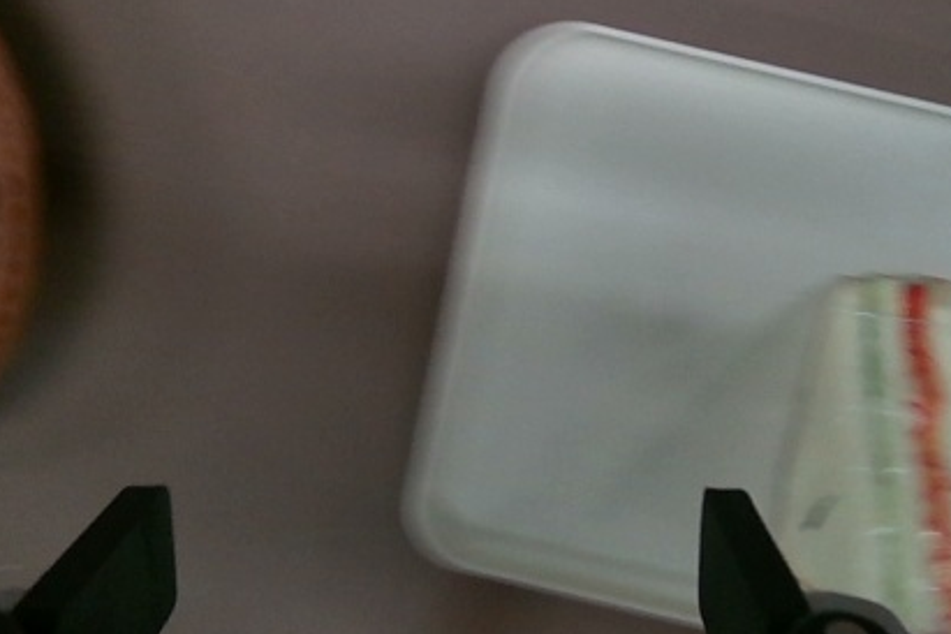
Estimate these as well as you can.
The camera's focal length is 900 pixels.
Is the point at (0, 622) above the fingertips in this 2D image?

no

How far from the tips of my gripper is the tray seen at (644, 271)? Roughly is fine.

24 centimetres

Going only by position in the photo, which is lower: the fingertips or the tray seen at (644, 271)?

the fingertips

